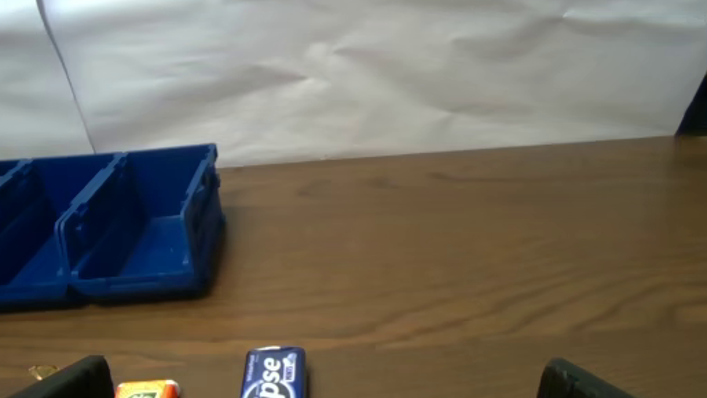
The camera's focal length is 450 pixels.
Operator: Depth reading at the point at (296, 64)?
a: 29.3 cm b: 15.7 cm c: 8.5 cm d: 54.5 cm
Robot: d: 54.5 cm
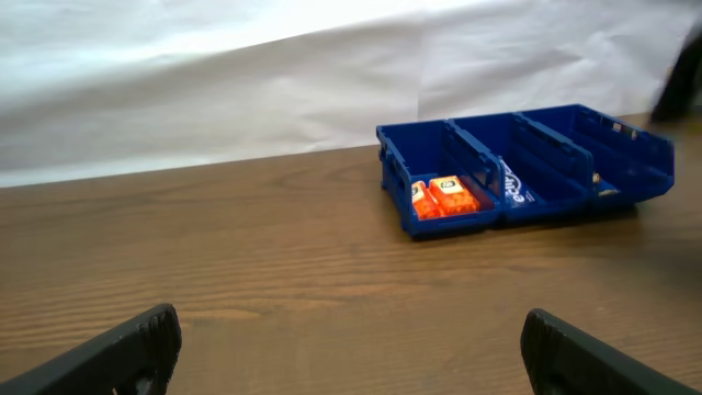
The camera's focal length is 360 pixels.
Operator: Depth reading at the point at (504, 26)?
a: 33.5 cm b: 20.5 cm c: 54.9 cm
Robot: c: 54.9 cm
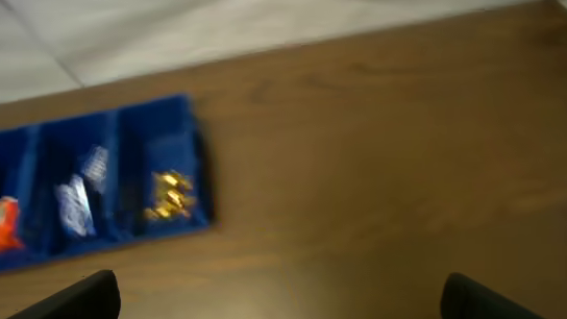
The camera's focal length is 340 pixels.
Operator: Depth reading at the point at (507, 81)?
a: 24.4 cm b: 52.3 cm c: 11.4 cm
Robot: b: 52.3 cm
